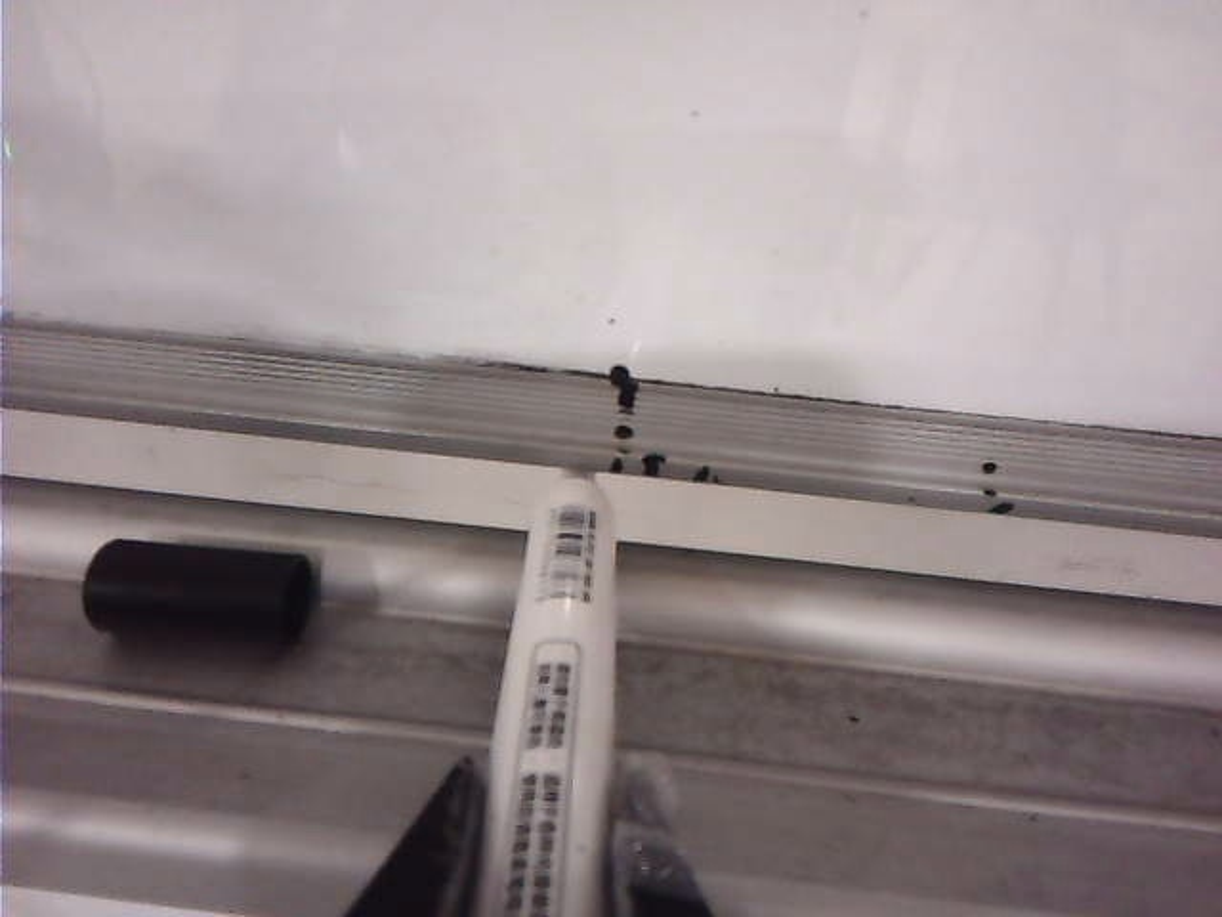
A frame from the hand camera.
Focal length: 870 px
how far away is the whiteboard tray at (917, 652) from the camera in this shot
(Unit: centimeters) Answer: 15.1 centimeters
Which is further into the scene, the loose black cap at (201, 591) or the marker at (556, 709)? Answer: the loose black cap
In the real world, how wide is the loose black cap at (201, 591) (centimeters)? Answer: 1.4 centimeters
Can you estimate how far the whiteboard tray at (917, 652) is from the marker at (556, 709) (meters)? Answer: 0.073 meters
